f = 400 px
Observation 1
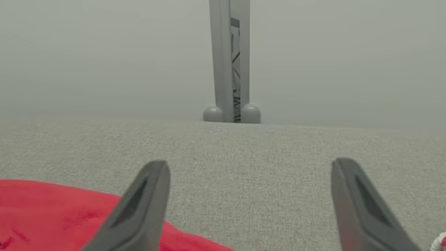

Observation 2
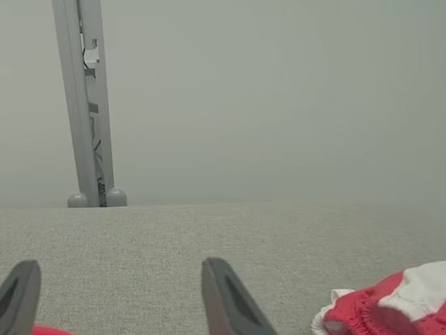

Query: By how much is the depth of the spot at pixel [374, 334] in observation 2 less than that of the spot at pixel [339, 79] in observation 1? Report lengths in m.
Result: 0.494 meters
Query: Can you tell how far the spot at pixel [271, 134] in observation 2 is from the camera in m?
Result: 0.753 meters
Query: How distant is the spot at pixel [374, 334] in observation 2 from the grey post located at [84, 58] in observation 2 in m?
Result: 0.572 meters
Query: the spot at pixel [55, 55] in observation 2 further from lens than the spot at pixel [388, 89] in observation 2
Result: No
